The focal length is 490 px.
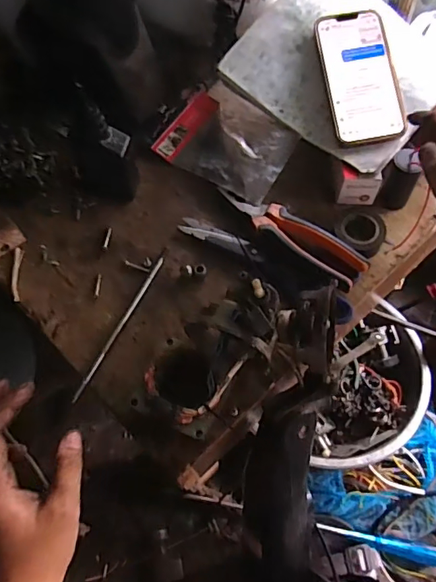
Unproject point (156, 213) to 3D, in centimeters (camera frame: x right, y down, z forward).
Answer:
(-6.9, -8.9, 56.8)

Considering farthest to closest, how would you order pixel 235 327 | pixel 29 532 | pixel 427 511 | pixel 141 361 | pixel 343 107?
pixel 427 511, pixel 343 107, pixel 141 361, pixel 235 327, pixel 29 532

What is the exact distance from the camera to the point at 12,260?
541 millimetres

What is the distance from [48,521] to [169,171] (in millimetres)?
401

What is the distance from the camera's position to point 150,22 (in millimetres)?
690

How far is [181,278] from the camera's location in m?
0.524

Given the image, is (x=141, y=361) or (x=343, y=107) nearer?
(x=141, y=361)

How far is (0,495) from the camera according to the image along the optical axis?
32.6 cm

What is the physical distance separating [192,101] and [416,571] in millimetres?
707

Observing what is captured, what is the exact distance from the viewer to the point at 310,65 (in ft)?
1.889

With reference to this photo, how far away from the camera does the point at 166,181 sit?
1.939 feet

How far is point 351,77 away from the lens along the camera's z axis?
1.839 ft

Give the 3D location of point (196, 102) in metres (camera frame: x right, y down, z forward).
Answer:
(-0.025, -0.235, 0.617)

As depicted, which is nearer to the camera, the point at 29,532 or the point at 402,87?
the point at 29,532

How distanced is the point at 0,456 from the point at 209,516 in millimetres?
443

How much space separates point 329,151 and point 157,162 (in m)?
0.205

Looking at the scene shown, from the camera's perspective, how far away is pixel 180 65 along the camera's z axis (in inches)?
27.82

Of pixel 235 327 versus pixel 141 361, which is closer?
pixel 235 327

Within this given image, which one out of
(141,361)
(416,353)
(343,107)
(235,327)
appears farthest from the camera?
(416,353)

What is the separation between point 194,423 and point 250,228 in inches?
8.85

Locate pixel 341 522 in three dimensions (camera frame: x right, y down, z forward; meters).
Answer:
(0.174, 0.324, 0.667)

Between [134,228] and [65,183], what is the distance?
0.097 metres

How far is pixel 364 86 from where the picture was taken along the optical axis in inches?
22.01
